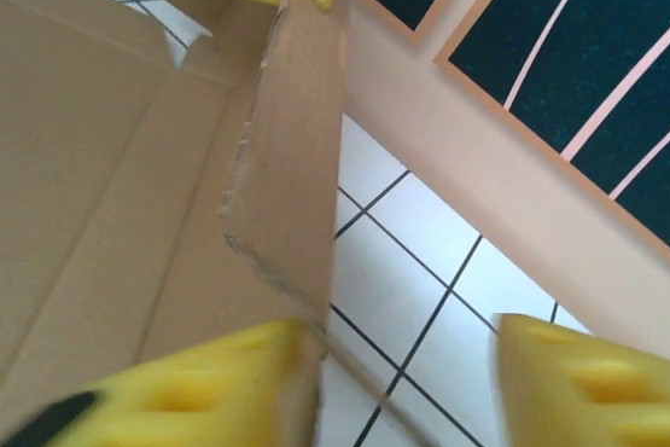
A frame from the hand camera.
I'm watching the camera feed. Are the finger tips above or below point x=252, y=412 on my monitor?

above

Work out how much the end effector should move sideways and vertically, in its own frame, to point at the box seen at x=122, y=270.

15.4 centimeters to the left and 10.3 centimeters down

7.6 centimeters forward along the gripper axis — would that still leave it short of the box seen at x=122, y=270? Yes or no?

yes

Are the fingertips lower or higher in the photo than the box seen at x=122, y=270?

lower

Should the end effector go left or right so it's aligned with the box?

left

